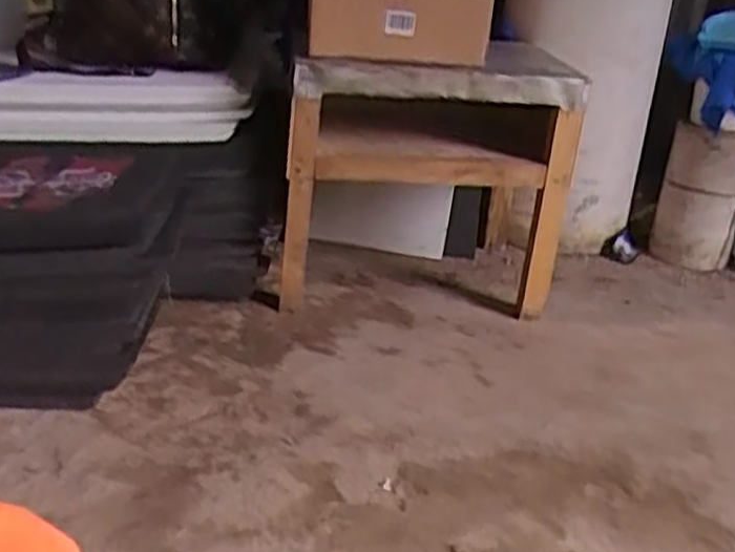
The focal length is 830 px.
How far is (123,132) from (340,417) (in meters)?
0.557

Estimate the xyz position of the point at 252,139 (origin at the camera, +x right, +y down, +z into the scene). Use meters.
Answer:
(-0.178, -0.212, 1.277)

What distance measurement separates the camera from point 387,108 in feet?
3.967

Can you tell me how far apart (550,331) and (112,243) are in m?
0.667

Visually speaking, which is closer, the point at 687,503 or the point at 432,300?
the point at 687,503

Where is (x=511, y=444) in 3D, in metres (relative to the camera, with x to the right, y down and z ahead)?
(0.172, 0.200, 0.987)

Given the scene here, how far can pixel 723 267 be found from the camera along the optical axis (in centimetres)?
155.3

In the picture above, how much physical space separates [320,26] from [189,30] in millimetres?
223

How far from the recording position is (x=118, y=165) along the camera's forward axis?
1.151 meters

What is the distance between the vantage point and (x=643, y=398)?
3.612 ft

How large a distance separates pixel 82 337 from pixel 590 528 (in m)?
0.626

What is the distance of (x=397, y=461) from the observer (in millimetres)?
940

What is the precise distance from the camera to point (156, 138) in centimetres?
124.2

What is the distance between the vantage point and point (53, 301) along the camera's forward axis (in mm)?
1004

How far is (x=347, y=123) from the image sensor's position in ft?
4.066

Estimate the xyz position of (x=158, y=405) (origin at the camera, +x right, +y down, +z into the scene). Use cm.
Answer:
(-26.1, 16.2, 102.8)

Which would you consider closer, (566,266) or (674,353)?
(674,353)

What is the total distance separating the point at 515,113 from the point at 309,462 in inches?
23.32

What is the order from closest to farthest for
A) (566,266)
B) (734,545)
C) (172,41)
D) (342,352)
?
(734,545) < (342,352) < (172,41) < (566,266)

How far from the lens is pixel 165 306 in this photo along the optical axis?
1236 mm

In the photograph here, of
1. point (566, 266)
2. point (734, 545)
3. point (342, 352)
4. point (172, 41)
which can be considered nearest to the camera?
point (734, 545)

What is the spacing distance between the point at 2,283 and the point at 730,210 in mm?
1226

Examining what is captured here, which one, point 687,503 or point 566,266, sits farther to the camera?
point 566,266
